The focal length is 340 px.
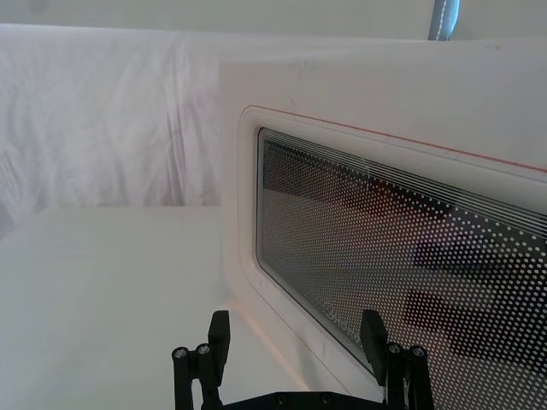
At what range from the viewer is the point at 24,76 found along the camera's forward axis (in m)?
0.590

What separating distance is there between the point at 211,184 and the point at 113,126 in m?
0.212

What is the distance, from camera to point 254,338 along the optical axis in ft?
1.074

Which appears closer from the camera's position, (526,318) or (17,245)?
(526,318)

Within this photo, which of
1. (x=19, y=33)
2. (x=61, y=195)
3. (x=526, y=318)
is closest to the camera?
(x=526, y=318)

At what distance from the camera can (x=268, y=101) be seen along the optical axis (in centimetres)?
24.3

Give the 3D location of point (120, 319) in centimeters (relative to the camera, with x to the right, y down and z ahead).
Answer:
(-16.2, 11.8, 35.0)

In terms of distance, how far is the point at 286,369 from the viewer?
29.7cm

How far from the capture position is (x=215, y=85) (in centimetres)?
62.7

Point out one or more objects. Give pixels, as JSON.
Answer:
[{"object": "dotted window", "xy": [402, 257]}]

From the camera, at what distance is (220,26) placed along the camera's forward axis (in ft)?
2.651

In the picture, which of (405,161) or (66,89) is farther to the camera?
(66,89)

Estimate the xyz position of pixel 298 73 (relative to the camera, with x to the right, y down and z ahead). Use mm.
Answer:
(14, -82, 211)

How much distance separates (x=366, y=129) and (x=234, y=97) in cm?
14.1

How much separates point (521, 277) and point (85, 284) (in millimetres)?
428

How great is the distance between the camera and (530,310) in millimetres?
138

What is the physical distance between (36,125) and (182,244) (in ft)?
1.268

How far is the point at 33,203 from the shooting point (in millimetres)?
662
